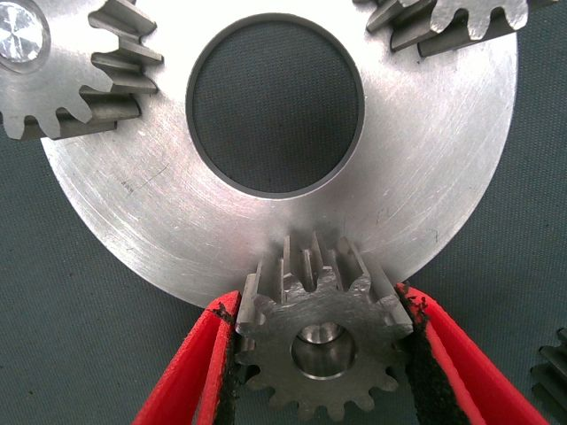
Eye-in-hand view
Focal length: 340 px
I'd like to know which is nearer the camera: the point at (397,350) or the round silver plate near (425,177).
That would be the point at (397,350).
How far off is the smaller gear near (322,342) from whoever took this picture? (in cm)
Looks like 8.6cm.
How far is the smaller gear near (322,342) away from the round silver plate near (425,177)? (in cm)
It's about 5.7cm.
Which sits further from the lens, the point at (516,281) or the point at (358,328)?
The point at (516,281) is further away.
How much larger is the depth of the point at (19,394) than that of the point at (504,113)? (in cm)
The gap is 3.4cm.
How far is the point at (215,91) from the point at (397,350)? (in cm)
Roughly 8.4cm.
